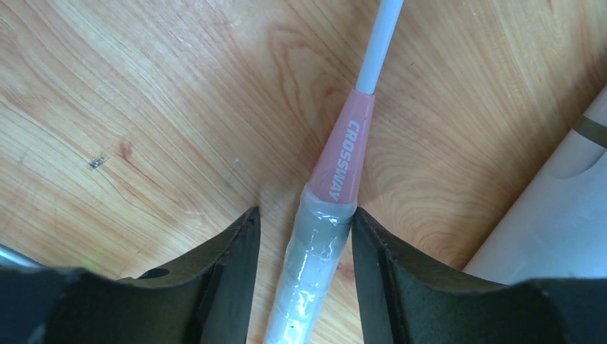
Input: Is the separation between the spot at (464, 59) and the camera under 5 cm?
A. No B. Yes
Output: A
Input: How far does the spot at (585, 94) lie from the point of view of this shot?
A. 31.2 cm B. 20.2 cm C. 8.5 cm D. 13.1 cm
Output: D
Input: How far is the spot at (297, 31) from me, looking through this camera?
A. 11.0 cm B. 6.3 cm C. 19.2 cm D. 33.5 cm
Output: A
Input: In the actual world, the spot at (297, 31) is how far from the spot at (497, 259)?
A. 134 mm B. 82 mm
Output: A
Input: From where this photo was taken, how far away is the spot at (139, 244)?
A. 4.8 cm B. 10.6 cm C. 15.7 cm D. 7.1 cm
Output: C
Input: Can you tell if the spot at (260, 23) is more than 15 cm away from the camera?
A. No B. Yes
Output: A
